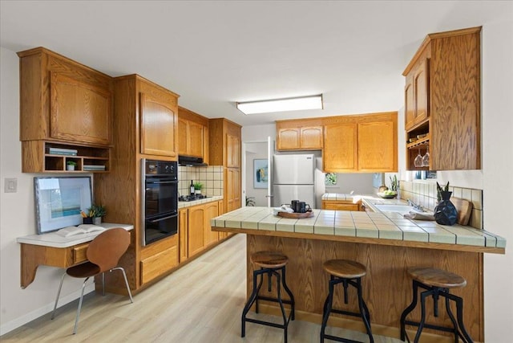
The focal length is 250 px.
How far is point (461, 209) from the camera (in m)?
1.86
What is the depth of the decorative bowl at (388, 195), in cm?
391.6
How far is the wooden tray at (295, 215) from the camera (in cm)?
212.2
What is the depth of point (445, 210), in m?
1.88
